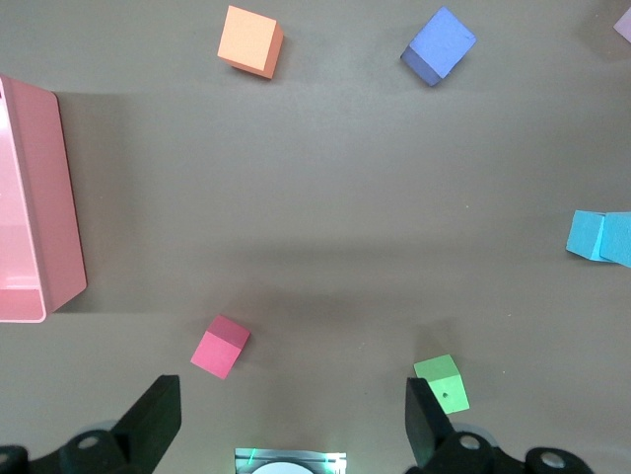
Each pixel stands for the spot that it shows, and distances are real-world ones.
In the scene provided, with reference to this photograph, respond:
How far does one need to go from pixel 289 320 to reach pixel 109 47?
0.47 metres

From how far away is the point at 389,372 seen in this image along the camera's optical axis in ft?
2.04

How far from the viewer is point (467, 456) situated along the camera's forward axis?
0.322 feet

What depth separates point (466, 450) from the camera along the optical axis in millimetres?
100

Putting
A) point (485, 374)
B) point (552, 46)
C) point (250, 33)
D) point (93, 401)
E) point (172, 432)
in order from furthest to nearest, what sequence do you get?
point (93, 401) → point (485, 374) → point (552, 46) → point (250, 33) → point (172, 432)

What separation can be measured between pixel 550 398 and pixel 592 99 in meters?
0.47

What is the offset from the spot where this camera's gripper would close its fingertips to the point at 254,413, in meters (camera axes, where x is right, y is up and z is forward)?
(-0.099, -0.231, 0.486)

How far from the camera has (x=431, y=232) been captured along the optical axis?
56.8 cm

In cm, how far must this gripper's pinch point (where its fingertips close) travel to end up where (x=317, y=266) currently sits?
42.3

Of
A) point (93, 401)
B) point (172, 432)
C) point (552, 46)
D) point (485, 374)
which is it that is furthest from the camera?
point (93, 401)

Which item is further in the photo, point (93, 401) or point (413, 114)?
point (93, 401)

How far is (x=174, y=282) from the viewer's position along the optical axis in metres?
0.60

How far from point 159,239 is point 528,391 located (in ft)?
2.11

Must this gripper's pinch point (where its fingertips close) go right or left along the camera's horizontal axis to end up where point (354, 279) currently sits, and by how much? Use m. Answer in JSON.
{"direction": "right", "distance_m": 0.065}

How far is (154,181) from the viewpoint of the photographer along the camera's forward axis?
567mm

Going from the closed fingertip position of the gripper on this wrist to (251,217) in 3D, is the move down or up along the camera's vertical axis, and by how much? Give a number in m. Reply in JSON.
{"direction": "up", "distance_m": 0.098}

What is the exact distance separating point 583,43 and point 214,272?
60.6cm

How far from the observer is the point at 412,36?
50.9cm

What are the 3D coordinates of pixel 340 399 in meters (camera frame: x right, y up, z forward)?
(0.037, -0.264, 0.638)

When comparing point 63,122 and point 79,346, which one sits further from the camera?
point 79,346

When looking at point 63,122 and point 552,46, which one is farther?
point 63,122

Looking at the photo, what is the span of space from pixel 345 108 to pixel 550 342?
48.3 cm

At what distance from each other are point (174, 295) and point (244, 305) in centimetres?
11.3

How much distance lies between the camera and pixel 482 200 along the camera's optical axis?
1.821 feet

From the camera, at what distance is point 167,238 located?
0.59m

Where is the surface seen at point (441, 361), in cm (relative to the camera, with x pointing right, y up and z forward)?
(19.3, -18.9, 59.8)

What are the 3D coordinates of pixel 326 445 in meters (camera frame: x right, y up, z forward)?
(0.014, -0.355, 0.660)
